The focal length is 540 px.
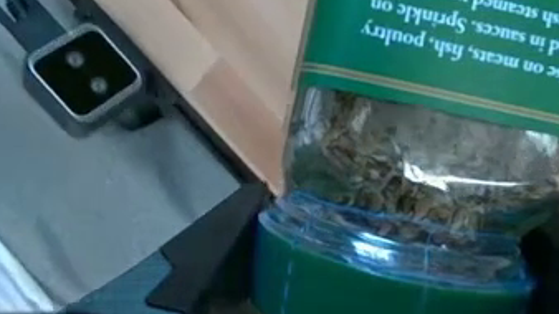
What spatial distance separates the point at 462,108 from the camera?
69mm

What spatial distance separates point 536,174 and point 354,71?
28 mm

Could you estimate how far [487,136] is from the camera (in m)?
0.069

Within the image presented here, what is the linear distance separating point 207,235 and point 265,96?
0.621 ft

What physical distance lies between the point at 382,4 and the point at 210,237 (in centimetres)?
4.2

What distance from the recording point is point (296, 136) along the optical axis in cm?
7.9

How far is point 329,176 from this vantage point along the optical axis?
7.5 cm

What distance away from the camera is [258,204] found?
0.095 metres

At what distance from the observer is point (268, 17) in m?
0.231

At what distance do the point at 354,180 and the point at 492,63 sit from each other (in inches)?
0.94

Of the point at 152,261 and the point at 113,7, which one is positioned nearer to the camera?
the point at 152,261

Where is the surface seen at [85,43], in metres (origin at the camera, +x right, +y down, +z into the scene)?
(-0.103, -0.061, 0.294)

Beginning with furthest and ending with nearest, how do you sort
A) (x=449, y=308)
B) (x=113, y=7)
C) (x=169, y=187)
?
(x=169, y=187)
(x=113, y=7)
(x=449, y=308)

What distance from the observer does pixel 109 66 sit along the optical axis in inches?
11.63

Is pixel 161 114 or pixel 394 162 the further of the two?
pixel 161 114

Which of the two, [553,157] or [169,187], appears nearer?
[553,157]

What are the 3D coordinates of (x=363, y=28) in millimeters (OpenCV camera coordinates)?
(11, -17, 69)

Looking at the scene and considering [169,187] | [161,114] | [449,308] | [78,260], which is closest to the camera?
[449,308]

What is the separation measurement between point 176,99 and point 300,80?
0.807ft

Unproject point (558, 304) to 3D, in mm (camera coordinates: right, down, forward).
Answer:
(39, 21, 74)

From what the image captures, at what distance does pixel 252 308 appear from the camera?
3.45 inches

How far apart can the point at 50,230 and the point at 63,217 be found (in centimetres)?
4.3

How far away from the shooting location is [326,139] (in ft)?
0.243
